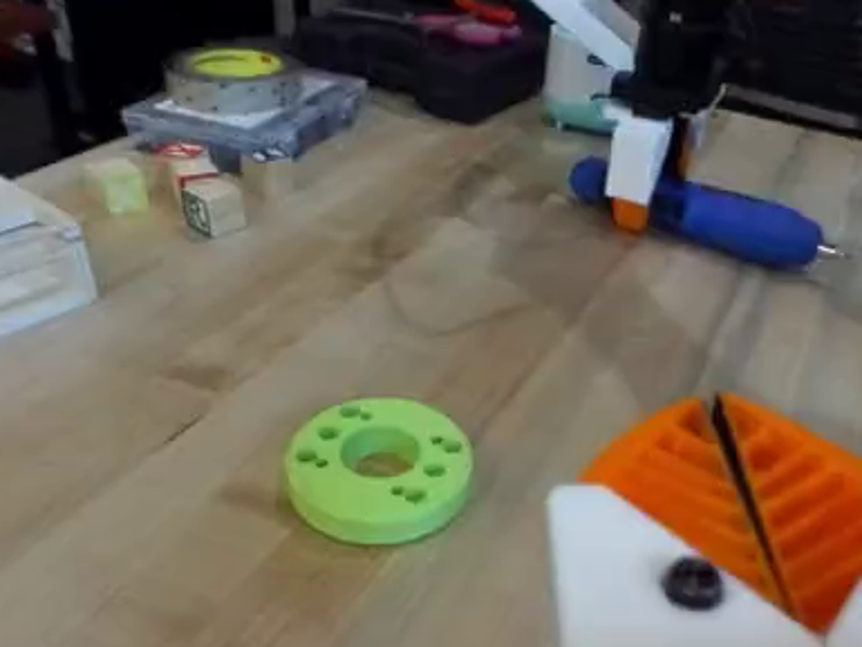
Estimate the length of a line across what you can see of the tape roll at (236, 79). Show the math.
Real size ≈ 10.5 cm
Opposite edges: (166, 80), (296, 80)
Size in pixels = 296 - 166 = 130 px
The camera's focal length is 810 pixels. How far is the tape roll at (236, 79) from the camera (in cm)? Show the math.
Distance from the camera = focal length · real size / size in pixels = 810 · 10.5 / 130 = 65.4 cm
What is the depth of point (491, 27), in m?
0.84
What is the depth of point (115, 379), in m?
0.45
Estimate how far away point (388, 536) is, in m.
0.36
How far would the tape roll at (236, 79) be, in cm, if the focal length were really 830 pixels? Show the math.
Distance from the camera = focal length · real size / size in pixels = 830 · 10.5 / 130 = 67.0 cm
